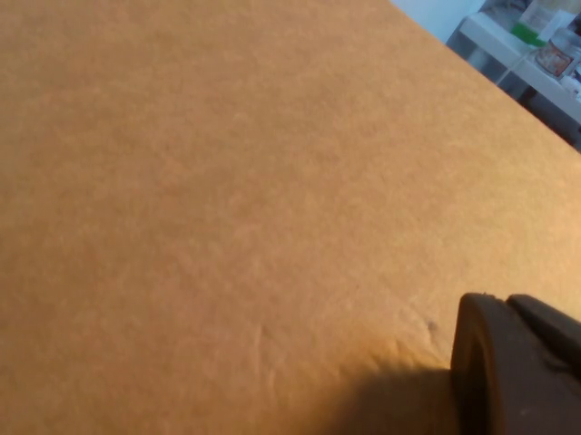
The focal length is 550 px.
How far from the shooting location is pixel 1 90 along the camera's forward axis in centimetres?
16.7

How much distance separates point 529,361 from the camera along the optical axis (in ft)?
0.292

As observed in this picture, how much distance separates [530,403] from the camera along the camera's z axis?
0.077 meters

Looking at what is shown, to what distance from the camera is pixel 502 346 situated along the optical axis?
94 millimetres

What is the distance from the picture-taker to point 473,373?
4.11 inches

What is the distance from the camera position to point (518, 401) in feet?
0.253

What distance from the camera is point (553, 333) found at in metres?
0.099

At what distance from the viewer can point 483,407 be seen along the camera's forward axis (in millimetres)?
99
